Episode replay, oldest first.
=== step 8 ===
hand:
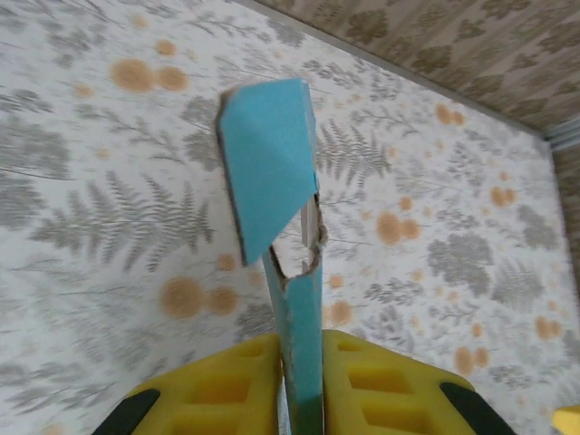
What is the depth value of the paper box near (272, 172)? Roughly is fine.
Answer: 50 millimetres
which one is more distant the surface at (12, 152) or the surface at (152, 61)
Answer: The surface at (152, 61)
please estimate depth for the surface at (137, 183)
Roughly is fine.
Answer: 349 millimetres
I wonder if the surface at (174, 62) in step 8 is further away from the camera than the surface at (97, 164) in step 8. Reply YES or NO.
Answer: YES
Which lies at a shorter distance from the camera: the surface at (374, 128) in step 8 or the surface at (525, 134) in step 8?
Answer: The surface at (374, 128) in step 8
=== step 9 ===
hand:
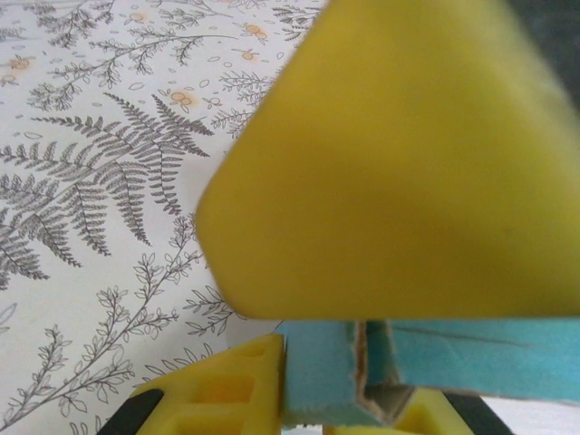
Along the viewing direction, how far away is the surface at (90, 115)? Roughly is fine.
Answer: 206 millimetres
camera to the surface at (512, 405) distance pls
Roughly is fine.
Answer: 176 millimetres
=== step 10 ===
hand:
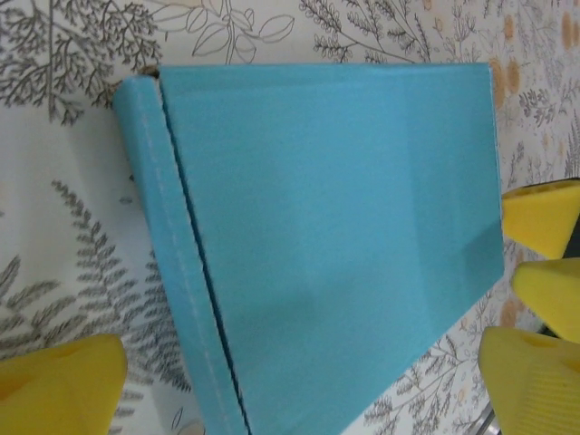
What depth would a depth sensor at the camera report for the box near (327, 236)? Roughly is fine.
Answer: 120 millimetres
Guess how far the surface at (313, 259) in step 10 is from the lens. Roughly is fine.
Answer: 116 millimetres
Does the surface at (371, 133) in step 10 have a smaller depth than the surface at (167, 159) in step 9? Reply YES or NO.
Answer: YES
